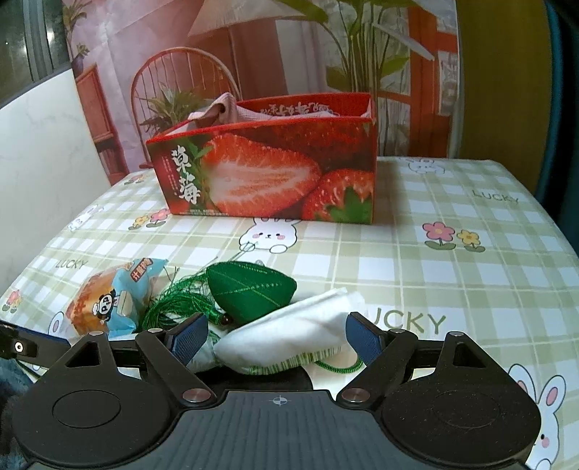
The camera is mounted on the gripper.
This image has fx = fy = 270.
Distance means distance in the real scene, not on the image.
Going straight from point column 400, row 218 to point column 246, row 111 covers 32.1 centimetres.
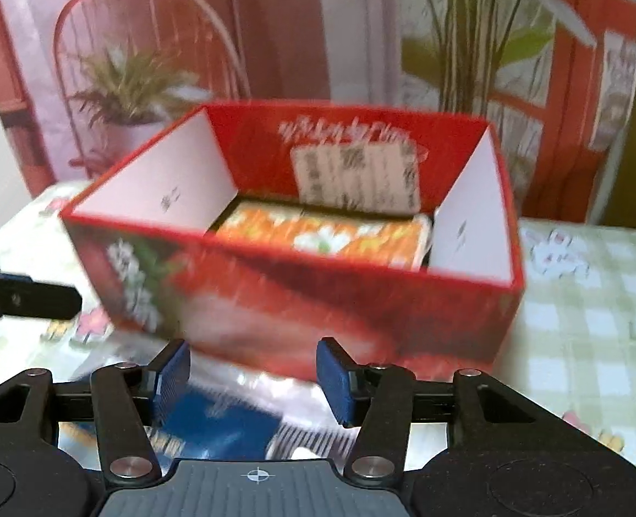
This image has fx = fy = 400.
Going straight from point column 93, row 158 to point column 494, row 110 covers 71.2 centimetres.
